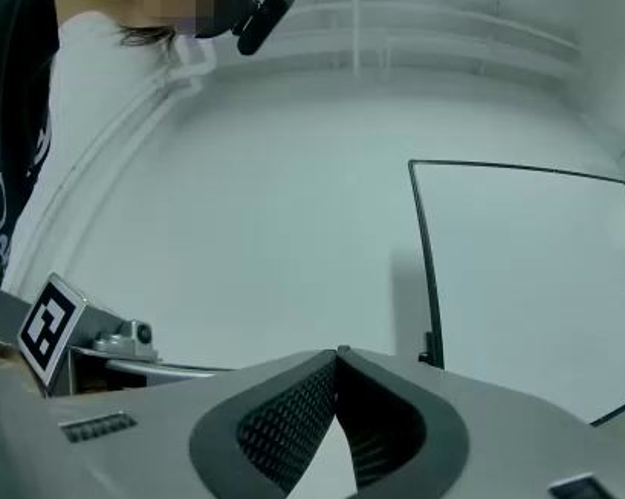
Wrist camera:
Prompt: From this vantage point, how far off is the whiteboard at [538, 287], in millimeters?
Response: 455 millimeters

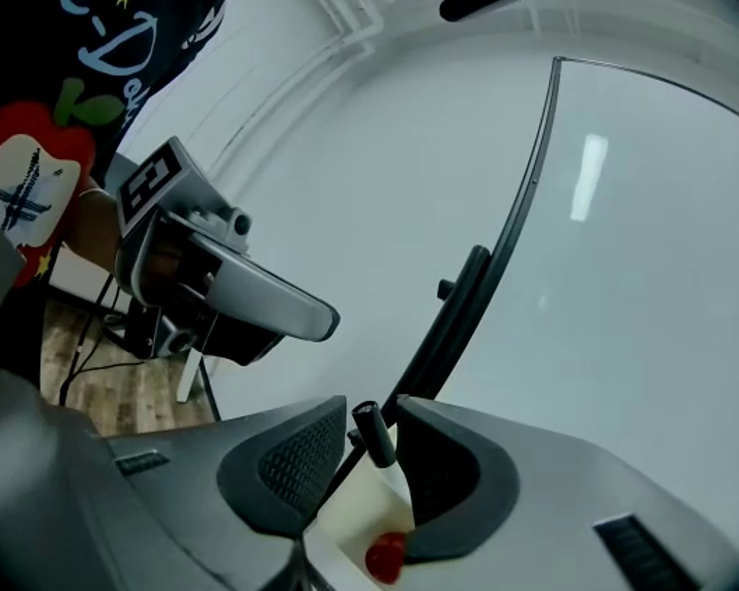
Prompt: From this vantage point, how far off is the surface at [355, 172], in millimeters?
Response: 924 millimeters

